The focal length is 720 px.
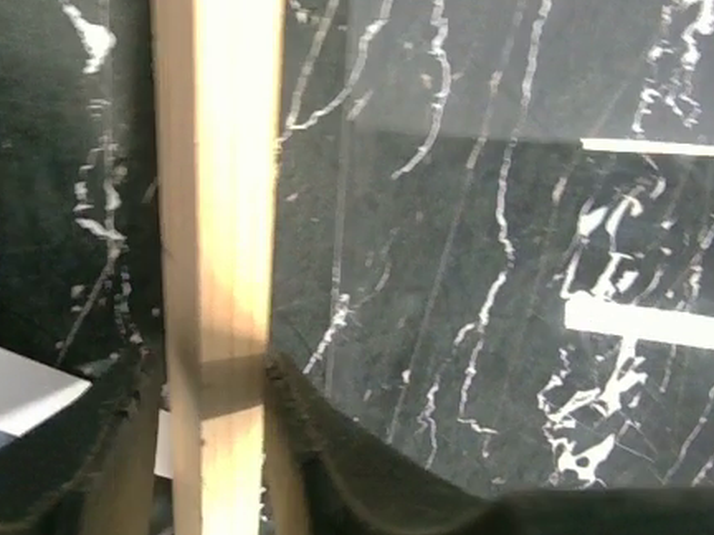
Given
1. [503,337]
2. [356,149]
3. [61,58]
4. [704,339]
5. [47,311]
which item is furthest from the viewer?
[704,339]

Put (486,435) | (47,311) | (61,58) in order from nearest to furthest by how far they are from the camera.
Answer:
1. (61,58)
2. (47,311)
3. (486,435)

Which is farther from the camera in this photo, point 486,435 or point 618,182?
point 486,435

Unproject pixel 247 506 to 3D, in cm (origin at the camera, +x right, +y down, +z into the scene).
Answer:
(-2.6, 5.6, 16.5)

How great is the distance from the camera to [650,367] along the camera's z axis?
0.890ft

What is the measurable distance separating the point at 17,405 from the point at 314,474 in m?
0.081

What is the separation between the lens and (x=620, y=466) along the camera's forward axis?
0.984ft

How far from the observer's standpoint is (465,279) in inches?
7.72

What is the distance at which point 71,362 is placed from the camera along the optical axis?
143mm

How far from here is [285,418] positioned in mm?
104

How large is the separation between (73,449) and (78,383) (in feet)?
0.196

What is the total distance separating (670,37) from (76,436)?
6.73 inches

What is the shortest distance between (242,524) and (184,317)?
6.0cm

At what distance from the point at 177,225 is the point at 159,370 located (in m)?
0.032

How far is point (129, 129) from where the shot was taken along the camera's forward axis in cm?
12.6

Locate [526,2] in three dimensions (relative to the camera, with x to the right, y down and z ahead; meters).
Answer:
(0.035, -0.056, 0.161)

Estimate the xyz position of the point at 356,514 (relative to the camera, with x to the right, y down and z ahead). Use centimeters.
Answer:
(0.0, 2.3, 6.6)

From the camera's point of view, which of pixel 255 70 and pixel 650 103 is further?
pixel 650 103

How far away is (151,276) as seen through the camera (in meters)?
0.144

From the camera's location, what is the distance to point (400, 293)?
0.185 meters

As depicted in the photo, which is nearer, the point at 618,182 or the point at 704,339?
the point at 618,182

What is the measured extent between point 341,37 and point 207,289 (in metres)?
0.056

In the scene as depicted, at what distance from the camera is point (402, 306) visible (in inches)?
7.40
